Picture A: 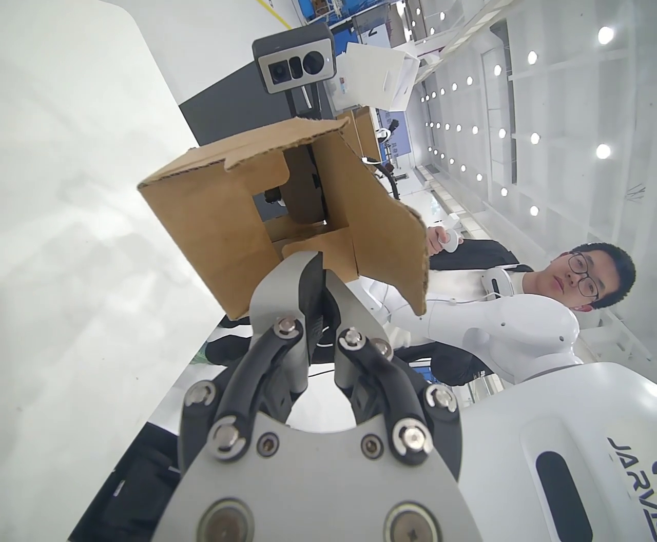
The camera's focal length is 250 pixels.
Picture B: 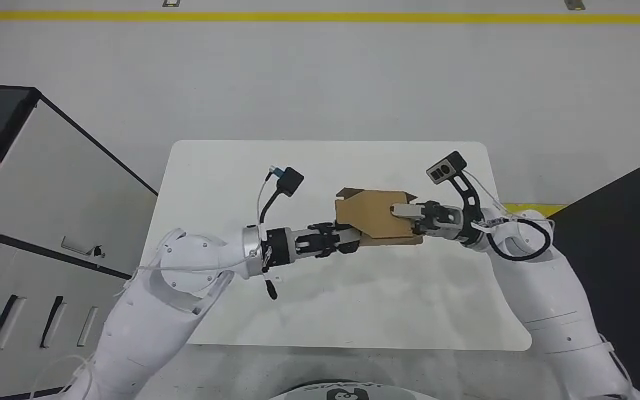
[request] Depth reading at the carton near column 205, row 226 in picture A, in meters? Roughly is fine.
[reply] Around 0.1 metres.
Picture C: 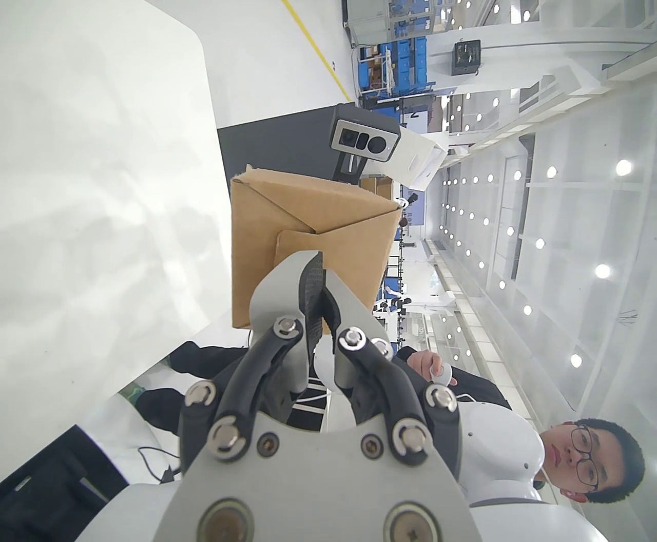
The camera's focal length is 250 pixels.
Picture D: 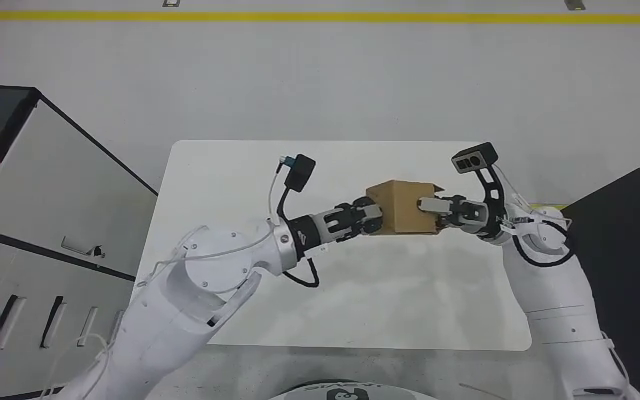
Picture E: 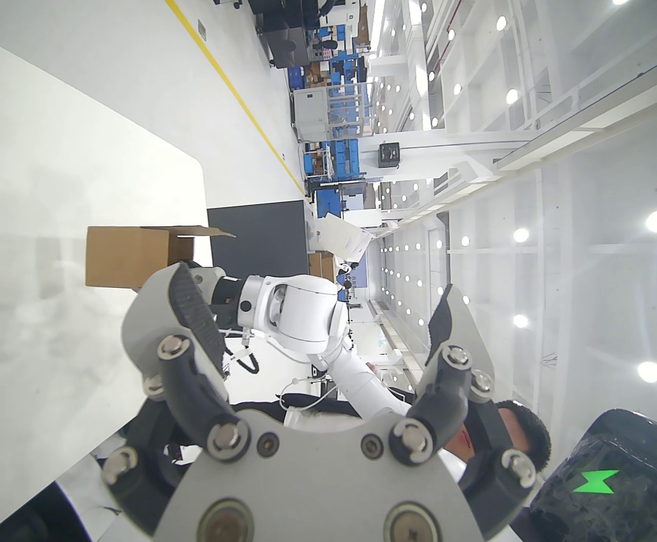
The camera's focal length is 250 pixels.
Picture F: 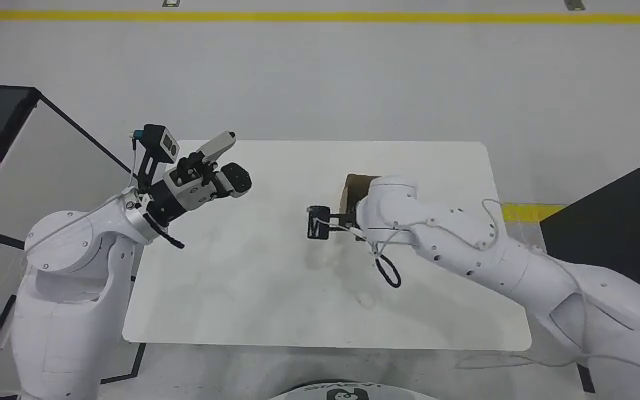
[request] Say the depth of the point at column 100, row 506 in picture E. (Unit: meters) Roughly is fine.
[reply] Close to 0.6 metres.
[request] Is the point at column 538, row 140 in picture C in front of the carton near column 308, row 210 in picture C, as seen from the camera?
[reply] No
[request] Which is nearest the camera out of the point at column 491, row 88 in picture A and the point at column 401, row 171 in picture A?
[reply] That's the point at column 491, row 88 in picture A.
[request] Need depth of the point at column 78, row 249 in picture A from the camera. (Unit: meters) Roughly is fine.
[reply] I'd estimate 0.3 metres.
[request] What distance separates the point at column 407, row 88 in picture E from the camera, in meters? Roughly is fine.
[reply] Its depth is about 5.8 metres.
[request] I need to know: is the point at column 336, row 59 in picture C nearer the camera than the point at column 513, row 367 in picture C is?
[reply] Yes
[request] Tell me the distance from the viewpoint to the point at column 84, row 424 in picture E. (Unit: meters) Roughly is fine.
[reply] It's about 0.4 metres away.
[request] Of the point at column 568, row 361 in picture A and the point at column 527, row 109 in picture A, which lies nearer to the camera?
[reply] The nearer one is the point at column 568, row 361 in picture A.
